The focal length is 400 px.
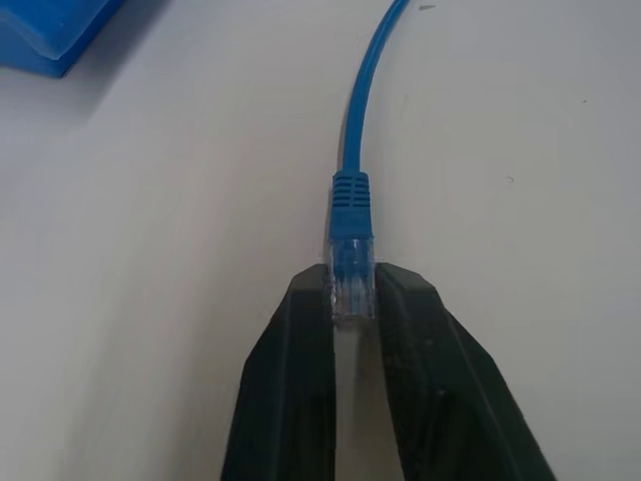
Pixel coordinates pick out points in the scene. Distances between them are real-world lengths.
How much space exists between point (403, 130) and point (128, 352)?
10.0cm

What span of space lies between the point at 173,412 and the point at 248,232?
0.158 ft

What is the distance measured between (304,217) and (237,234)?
19 mm

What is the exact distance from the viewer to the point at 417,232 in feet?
0.358

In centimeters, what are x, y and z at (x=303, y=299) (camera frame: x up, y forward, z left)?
(-1.1, 7.7, 0.3)

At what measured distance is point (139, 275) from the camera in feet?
0.346

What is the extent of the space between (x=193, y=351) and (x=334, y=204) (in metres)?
0.050

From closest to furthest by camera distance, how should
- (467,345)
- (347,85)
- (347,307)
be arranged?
(467,345) → (347,307) → (347,85)

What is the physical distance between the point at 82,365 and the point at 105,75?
0.336ft

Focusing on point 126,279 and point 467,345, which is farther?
point 126,279

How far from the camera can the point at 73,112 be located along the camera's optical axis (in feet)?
0.436

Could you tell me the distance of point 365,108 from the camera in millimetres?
125

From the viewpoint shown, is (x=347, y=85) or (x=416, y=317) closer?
(x=416, y=317)

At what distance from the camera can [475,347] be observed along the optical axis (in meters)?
0.067

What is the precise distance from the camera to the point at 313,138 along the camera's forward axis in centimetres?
12.3

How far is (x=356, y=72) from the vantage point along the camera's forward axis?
0.134m

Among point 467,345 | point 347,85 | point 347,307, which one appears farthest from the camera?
point 347,85

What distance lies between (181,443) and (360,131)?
0.095 metres

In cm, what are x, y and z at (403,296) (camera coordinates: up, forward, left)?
(-1.0, 7.6, -1.6)

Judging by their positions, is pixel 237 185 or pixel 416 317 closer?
pixel 416 317

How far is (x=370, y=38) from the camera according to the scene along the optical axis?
142 mm

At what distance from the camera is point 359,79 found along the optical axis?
130 millimetres

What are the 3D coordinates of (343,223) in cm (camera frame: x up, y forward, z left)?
(0.4, 9.8, -0.6)
